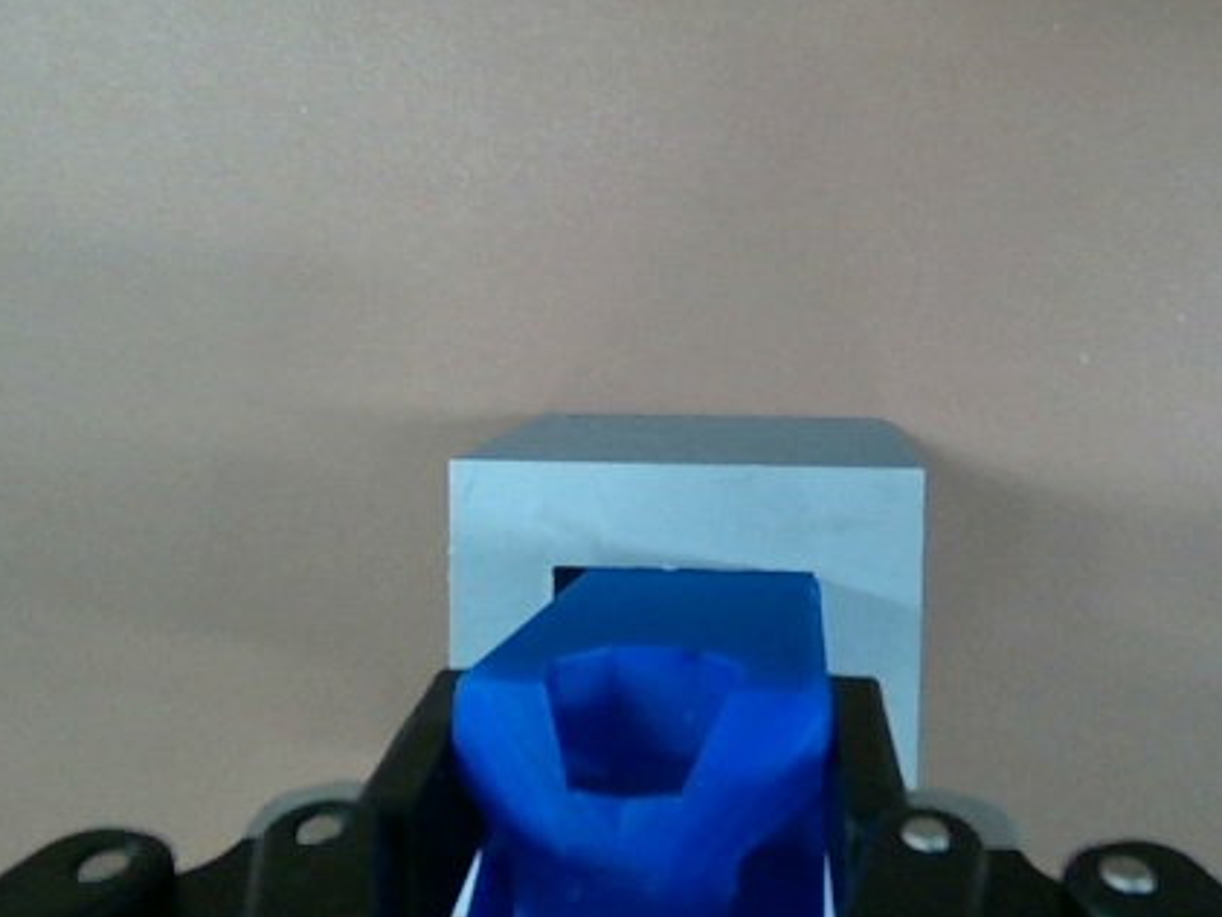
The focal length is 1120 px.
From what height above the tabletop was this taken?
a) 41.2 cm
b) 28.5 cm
b
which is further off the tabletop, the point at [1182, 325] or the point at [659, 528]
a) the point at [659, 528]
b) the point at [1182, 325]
a
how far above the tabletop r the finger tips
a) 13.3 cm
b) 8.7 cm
a
